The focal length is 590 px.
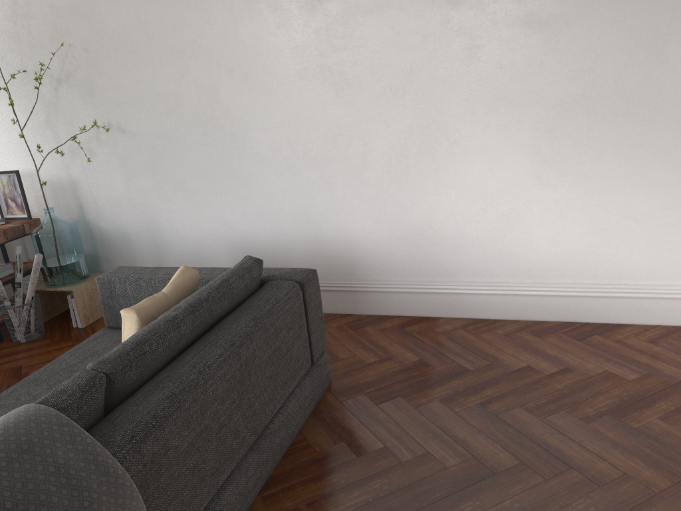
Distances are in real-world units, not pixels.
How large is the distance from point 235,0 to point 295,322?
2.09 metres

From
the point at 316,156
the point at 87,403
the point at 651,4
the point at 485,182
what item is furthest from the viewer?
the point at 316,156

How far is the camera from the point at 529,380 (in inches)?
116

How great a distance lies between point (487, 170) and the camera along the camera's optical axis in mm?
3426

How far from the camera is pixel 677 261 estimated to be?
3.26 metres

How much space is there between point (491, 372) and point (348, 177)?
1.48 m

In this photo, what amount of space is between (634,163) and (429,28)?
133cm

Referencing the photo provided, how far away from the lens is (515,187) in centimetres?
341

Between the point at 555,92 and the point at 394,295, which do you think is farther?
the point at 394,295

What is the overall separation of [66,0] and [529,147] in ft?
10.3

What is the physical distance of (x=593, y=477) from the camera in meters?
2.25

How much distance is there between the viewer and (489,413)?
272 centimetres

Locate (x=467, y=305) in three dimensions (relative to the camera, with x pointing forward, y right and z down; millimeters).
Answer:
(3728, 801, 232)

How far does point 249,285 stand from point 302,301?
291 millimetres

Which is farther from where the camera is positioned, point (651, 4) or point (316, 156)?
point (316, 156)

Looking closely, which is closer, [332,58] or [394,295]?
[332,58]

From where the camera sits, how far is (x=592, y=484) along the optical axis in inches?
87.3

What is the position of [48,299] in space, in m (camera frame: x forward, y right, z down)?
(4.49, -2.22, 0.24)

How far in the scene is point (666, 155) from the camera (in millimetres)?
3108

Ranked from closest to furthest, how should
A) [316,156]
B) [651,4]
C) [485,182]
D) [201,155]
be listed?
1. [651,4]
2. [485,182]
3. [316,156]
4. [201,155]

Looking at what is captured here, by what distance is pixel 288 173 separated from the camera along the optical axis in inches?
151

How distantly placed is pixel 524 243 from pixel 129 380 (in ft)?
8.00

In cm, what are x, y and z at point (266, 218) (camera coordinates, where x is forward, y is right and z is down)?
(399, -50, -34)
